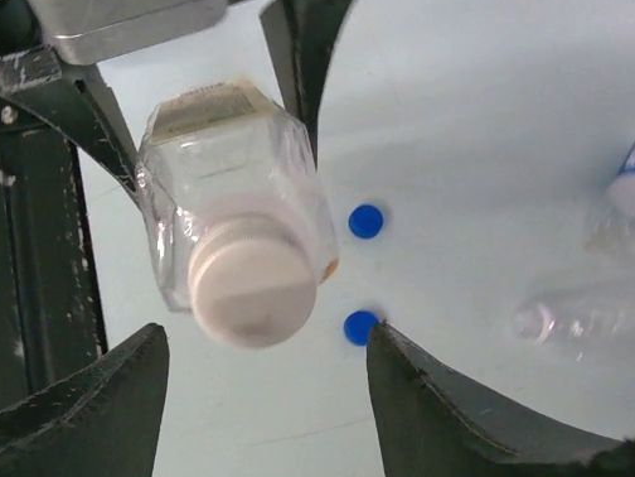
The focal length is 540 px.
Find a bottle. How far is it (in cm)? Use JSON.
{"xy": [238, 222], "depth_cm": 16.3}
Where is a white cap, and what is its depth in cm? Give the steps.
Pixel: (253, 284)
Edges: (229, 220), (271, 345)
Apparent span = sqrt((271 - 229)^2 + (345 - 220)^2) = 132 px
Physical span ≈ 4.2 cm
Depth = focal length * physical span / apparent span = 540 * 4.2 / 132 = 17.2 cm
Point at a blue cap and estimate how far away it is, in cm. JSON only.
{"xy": [364, 218], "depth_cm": 48.8}
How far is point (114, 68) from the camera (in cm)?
51.8
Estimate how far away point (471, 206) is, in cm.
51.1
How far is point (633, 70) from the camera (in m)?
0.570
